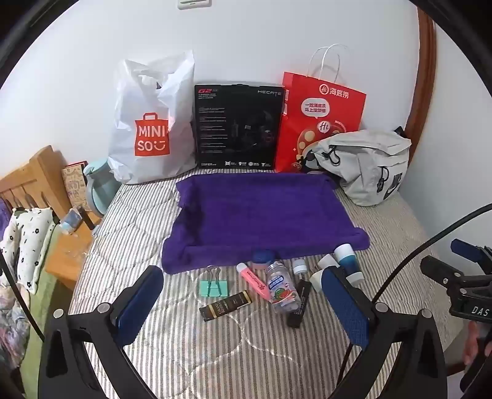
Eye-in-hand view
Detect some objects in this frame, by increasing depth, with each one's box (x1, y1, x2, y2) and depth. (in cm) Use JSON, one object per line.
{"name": "clear plastic bottle", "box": [266, 261, 301, 312], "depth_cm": 23.1}
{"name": "pink highlighter", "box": [236, 263, 270, 302], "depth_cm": 27.7}
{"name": "teal binder clip", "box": [199, 266, 228, 297], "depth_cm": 27.8}
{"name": "blue white bottle", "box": [334, 244, 364, 287], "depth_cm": 29.5}
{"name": "white backpack", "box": [313, 130, 411, 206], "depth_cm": 35.3}
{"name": "white plastic bag", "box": [108, 51, 196, 184], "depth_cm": 36.1}
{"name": "purple towel", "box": [162, 173, 369, 274], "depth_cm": 37.9}
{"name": "red paper bag", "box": [275, 72, 366, 172], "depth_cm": 38.0}
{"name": "black headphone box", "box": [194, 84, 285, 170], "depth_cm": 43.0}
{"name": "light blue kettle", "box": [83, 158, 121, 218], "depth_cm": 44.2}

